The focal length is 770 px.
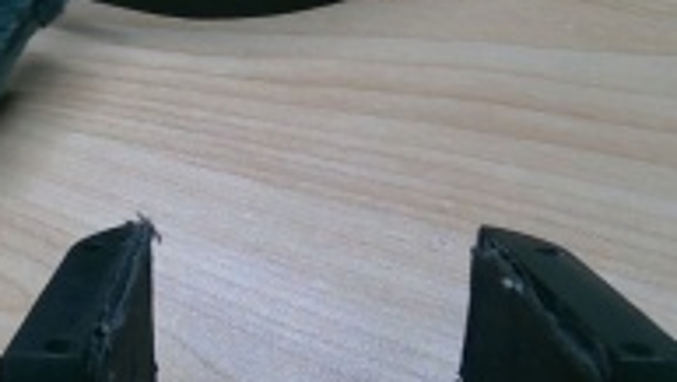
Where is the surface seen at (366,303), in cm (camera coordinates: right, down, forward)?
(0.5, 2.2, 15.2)

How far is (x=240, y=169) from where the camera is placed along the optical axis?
0.577 feet

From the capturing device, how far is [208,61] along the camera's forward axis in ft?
0.659

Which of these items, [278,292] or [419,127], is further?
[419,127]

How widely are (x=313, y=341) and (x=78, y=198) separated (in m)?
0.067

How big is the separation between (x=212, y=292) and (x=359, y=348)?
0.032 metres

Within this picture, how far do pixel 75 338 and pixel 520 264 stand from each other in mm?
52

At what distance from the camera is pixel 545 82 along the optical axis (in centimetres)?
19.3

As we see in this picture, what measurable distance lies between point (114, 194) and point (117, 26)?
0.063 meters

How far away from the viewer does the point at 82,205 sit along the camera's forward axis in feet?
0.557

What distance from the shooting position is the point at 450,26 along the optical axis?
0.207 meters

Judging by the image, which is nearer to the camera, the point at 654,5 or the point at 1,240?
the point at 1,240

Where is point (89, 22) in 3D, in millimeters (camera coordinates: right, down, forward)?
(-71, -48, 214)

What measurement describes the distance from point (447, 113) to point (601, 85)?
3.7 centimetres

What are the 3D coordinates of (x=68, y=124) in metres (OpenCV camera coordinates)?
(-0.068, -0.017, 0.187)

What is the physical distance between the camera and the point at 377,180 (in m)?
0.173

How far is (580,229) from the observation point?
0.163m

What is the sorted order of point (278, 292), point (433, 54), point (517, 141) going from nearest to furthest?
point (278, 292) < point (517, 141) < point (433, 54)

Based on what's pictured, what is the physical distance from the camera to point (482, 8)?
211 mm

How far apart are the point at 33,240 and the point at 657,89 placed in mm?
148

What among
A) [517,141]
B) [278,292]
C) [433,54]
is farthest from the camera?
[433,54]

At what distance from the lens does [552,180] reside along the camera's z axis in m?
0.172

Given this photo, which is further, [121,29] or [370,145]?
[121,29]
